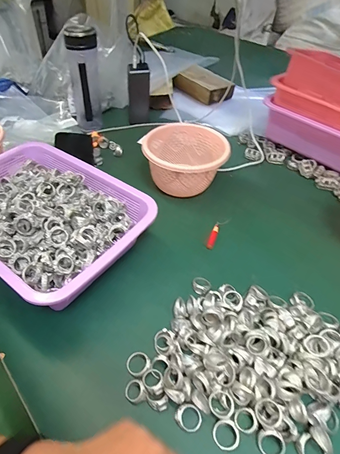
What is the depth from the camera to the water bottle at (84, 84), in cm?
66.9
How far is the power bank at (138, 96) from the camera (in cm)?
72.3
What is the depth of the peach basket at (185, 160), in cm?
55.6
